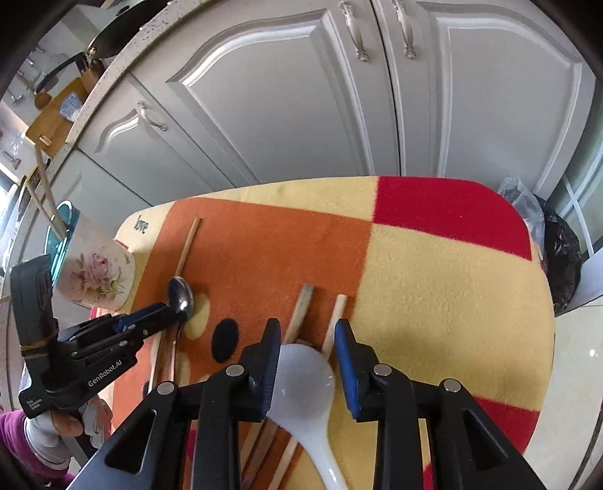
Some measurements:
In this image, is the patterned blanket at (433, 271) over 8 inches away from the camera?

Nope

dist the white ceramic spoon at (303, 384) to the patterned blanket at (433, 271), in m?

0.108 metres

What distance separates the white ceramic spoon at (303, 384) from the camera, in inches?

The depth is 5.0 inches.

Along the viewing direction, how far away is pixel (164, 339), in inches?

Looks like 7.7 inches.

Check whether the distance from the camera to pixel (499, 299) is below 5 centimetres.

Nope

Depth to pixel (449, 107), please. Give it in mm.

The camera is 265 millimetres from pixel (449, 107).

